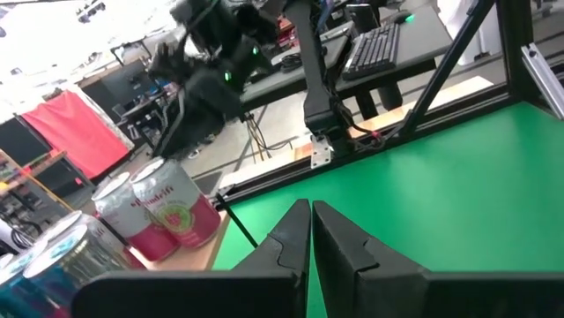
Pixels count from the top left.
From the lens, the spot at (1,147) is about 3.6 m away.
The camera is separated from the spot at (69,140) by 4.3 m.
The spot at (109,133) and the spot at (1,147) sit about 1.4 m from each other.
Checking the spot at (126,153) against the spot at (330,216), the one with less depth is the spot at (330,216).
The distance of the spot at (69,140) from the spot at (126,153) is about 0.8 m.
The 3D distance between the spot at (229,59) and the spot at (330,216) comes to 0.3 m.
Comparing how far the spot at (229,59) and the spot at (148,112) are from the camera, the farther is the spot at (148,112).
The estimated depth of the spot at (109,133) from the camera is 4.8 m.
